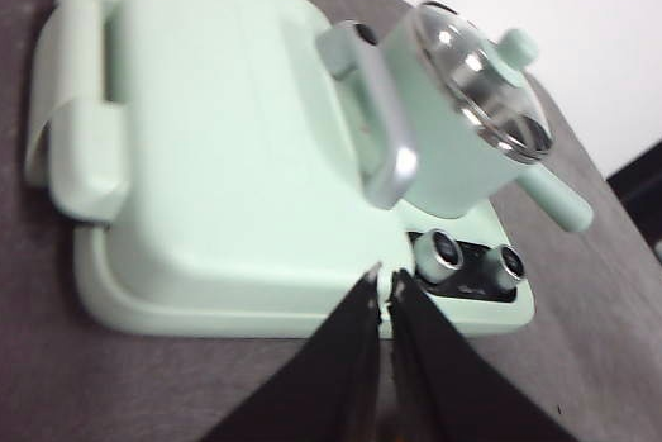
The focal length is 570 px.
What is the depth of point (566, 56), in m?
1.15
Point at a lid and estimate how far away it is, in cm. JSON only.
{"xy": [479, 71], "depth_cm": 42.9}
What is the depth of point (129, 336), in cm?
29.1
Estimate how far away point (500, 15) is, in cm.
101.4
